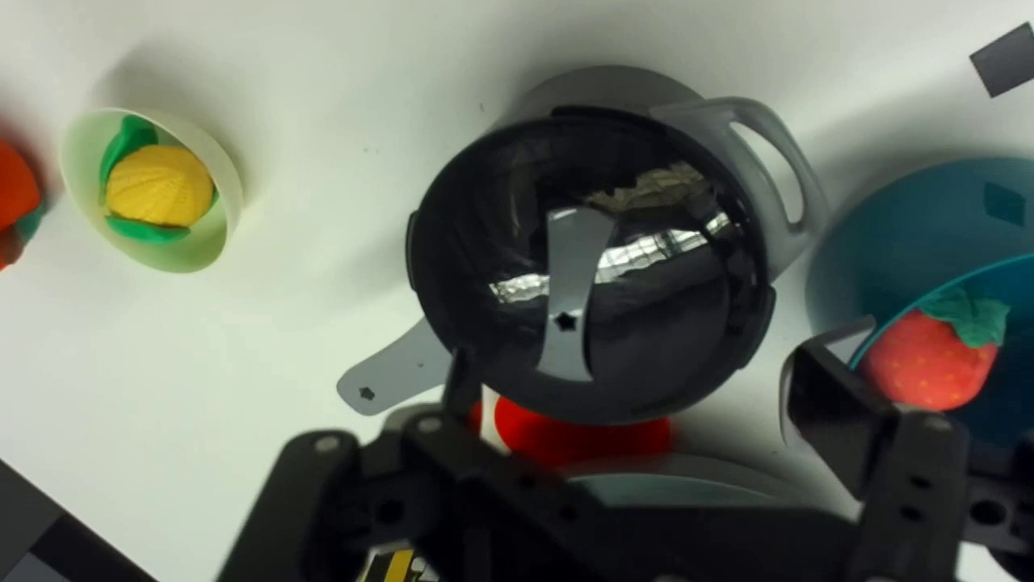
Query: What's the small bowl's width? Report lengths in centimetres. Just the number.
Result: 8.2
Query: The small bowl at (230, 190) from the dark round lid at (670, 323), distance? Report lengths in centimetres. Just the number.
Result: 20.8
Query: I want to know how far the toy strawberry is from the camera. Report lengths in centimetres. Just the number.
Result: 21.3
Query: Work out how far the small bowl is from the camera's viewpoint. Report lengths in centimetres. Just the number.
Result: 27.1
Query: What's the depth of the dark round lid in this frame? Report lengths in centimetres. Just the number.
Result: 17.9
